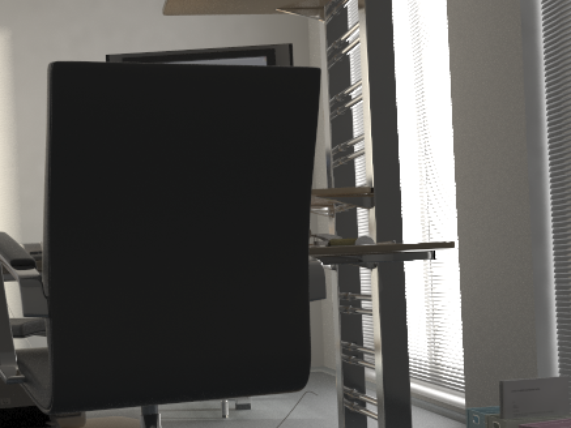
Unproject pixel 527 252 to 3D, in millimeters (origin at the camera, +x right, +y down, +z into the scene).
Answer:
(874, 141, 4236)

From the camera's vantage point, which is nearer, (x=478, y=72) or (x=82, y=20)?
(x=478, y=72)

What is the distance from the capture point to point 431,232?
5577mm

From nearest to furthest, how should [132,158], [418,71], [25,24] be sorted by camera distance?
[132,158] < [418,71] < [25,24]

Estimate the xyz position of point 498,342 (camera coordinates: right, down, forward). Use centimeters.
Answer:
(83, 50, 455)

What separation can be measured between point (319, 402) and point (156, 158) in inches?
160

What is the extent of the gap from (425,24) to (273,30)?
90.2 inches

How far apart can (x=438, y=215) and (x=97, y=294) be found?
3.60 metres

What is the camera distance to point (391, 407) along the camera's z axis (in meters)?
2.97

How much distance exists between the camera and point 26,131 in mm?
7430

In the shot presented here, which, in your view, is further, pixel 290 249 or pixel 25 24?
pixel 25 24

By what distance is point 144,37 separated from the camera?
7.60 m

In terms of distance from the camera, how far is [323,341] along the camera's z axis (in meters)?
7.70

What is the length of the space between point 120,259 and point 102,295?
0.07 meters

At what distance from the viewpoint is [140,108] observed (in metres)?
1.95

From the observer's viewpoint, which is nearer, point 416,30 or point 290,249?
point 290,249

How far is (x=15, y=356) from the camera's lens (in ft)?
7.34

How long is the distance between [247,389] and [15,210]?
218 inches

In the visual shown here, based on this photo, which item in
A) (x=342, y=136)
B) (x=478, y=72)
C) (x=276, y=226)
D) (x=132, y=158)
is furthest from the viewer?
(x=478, y=72)

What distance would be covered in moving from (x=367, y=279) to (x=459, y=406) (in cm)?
177

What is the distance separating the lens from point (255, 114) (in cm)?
204

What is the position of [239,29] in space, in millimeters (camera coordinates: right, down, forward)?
(-305, -1218, 7719)

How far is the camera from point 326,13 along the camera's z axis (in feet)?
11.4
